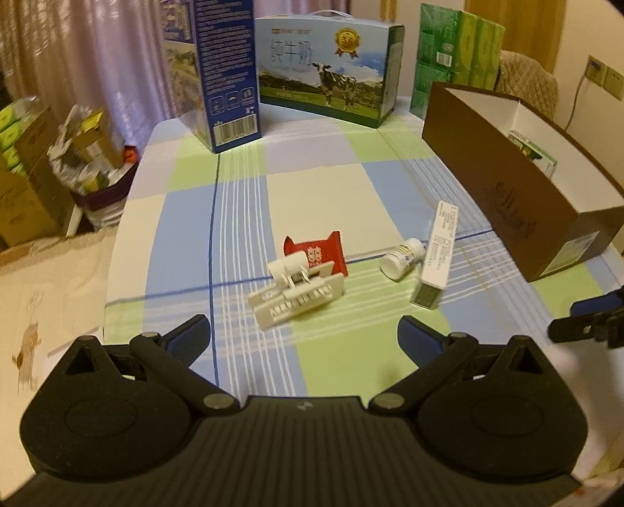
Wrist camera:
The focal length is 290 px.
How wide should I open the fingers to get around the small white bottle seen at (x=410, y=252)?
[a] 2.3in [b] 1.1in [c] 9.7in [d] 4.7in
[b]
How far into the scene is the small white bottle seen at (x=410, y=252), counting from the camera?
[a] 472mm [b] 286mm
[b]
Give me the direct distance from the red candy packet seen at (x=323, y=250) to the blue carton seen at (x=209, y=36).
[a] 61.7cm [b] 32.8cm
[b]
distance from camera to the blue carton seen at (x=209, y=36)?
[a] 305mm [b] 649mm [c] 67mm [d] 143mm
[a]
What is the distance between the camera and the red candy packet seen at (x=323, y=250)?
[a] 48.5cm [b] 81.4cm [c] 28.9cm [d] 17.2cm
[c]
